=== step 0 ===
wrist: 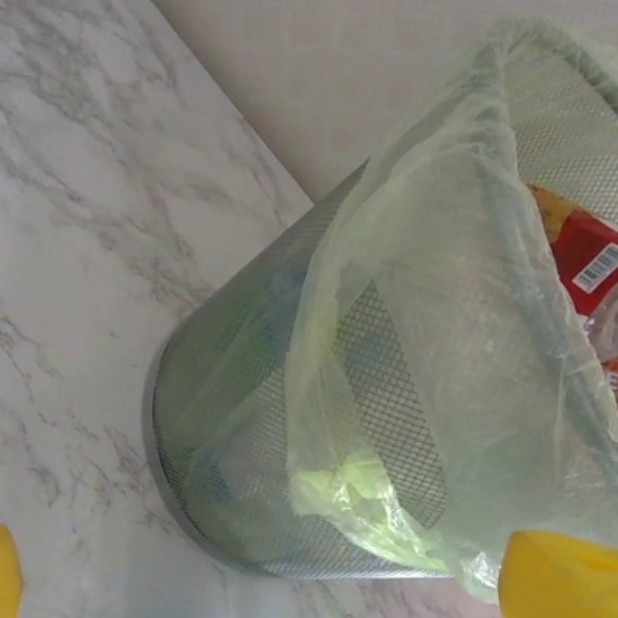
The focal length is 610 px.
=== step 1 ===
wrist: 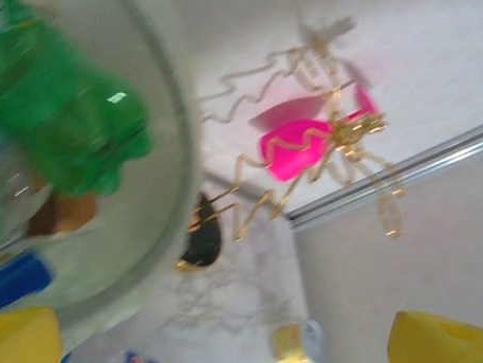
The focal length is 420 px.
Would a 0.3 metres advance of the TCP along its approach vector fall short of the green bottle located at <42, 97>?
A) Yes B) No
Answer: B) No
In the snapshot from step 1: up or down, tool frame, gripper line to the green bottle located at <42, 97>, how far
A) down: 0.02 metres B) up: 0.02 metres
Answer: B) up: 0.02 metres
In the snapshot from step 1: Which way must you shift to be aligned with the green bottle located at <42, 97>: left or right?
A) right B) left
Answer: B) left
